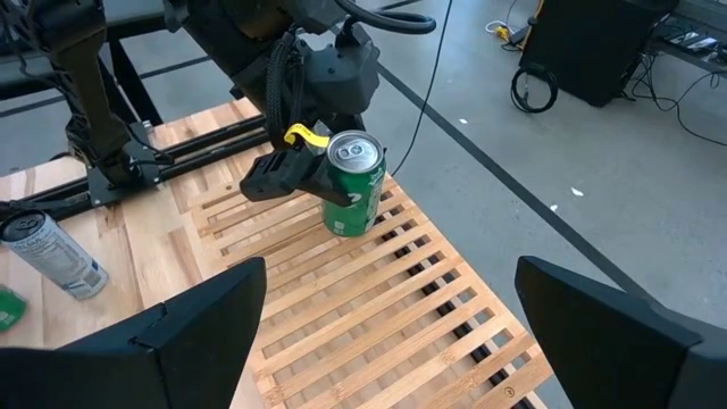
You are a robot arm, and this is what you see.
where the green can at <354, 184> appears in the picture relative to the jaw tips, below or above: above
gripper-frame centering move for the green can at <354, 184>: left by 1.7 cm, down by 5.0 cm
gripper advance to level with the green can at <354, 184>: 24.8 cm
